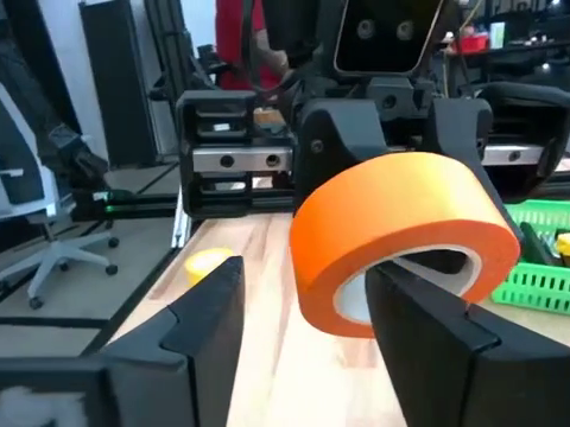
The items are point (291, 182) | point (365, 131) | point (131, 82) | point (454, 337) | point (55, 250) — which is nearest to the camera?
point (454, 337)

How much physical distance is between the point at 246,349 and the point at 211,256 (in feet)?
0.518

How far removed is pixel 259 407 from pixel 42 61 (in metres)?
3.441

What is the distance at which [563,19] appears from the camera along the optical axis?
136.73 inches

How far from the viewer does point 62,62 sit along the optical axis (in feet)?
10.280

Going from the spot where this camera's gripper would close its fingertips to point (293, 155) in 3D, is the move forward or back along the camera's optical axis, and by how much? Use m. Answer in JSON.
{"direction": "forward", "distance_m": 0.057}

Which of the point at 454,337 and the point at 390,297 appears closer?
the point at 454,337

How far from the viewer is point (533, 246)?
0.421 m

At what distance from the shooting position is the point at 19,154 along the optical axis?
72.36 inches

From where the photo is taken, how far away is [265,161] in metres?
0.169

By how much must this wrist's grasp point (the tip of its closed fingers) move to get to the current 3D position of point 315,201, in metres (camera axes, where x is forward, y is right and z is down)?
(0.002, 0.000, -0.021)

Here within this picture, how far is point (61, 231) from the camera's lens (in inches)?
111.93

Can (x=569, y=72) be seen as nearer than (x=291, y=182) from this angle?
No

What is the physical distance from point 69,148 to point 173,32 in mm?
256

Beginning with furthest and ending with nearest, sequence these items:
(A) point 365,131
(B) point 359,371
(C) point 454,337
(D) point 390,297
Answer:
1. (B) point 359,371
2. (A) point 365,131
3. (D) point 390,297
4. (C) point 454,337

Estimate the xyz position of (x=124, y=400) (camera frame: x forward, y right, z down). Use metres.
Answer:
(0.038, -0.016, 0.018)

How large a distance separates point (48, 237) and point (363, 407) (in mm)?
2853

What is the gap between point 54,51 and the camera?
9.726 feet

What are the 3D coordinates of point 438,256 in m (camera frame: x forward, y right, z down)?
(0.117, 0.046, 0.013)

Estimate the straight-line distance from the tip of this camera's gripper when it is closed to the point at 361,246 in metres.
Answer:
0.020

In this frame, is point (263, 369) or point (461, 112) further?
point (263, 369)

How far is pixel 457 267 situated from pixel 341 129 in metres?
0.062

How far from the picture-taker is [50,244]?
8.016ft

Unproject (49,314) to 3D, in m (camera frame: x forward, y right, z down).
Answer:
(1.938, -1.210, 0.521)

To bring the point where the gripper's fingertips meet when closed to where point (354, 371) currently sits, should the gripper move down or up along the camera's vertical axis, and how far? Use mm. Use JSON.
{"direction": "down", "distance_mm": 119}

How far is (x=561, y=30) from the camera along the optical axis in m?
3.494

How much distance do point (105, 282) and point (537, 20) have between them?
4152mm
